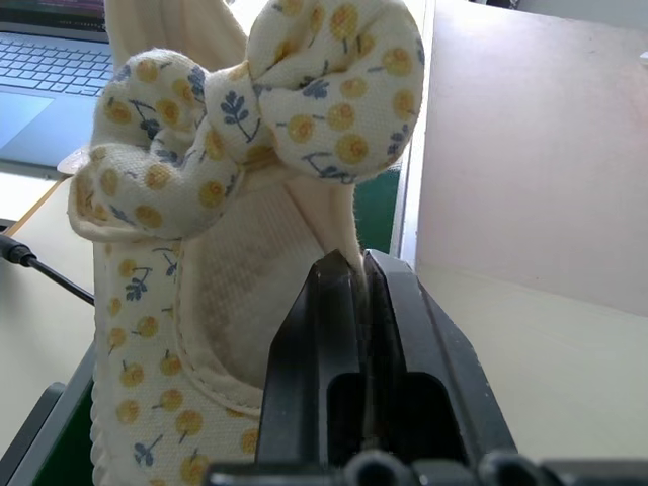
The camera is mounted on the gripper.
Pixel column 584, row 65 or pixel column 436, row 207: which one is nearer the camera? Should be pixel column 436, row 207.
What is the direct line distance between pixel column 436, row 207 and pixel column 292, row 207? About 148 millimeters, straight-line.
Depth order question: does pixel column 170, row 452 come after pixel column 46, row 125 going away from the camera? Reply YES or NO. NO
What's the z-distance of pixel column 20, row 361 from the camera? I'd say 190 millimeters.
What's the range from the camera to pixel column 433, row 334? I'd estimate 65 millimeters.
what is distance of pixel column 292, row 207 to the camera It's about 110 millimeters away.
